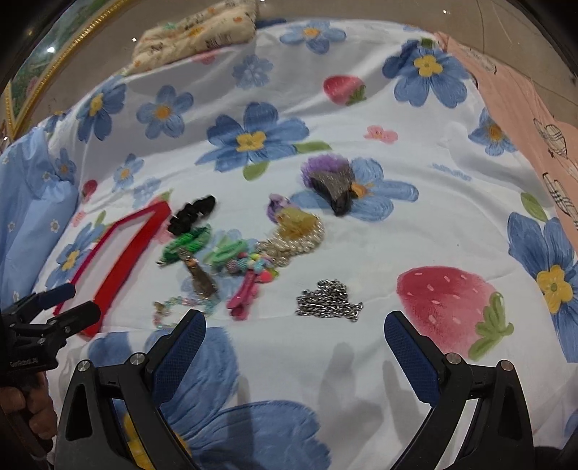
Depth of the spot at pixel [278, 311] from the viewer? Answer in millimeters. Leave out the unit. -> 193
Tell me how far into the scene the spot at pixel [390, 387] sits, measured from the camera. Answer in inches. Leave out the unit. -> 4.8
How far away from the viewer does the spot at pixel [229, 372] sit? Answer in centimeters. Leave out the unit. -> 14.3
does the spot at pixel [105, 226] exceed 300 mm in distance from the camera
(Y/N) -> Y
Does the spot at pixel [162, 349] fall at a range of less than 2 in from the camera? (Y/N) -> N
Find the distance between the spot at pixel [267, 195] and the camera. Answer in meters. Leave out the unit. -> 0.340
